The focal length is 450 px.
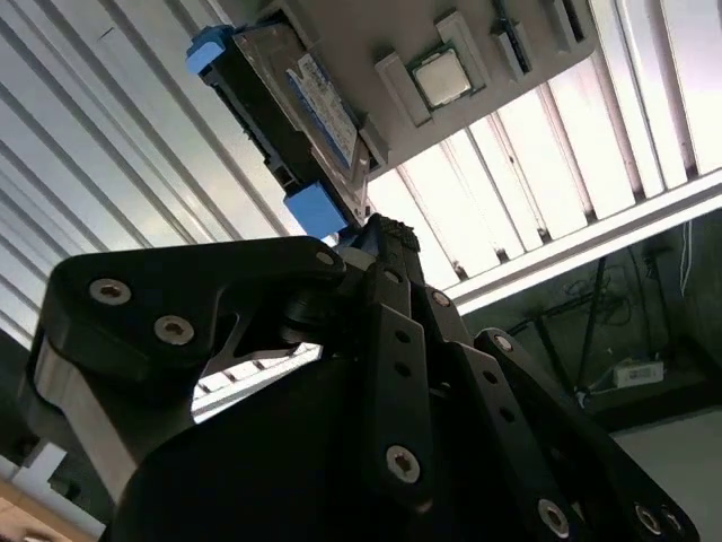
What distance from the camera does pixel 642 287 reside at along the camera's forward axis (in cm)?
136.7

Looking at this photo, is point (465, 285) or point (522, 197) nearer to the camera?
point (522, 197)

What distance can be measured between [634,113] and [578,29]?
0.303 ft

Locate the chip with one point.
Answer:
[442, 77]

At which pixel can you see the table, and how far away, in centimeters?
[91, 113], 35.5 centimeters

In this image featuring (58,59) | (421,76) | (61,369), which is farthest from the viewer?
(58,59)

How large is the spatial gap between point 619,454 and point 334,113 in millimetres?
237

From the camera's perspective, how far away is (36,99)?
351 millimetres

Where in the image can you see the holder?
[372, 27]

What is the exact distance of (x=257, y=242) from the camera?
105mm

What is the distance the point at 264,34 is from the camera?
8.62 inches

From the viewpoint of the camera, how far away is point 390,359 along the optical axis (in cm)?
8.4

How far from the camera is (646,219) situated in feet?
1.234

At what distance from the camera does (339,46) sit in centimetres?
31.1

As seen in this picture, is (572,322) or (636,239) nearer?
(636,239)

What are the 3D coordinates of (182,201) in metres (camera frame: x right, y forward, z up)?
(-0.155, 0.393, 0.059)

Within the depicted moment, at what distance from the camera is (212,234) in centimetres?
40.9

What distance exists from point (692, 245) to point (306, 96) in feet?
4.745

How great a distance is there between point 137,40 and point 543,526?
382 millimetres

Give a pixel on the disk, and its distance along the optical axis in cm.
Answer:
(299, 107), 21.2 cm

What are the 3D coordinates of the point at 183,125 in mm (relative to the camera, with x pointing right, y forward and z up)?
(-141, 357, 115)
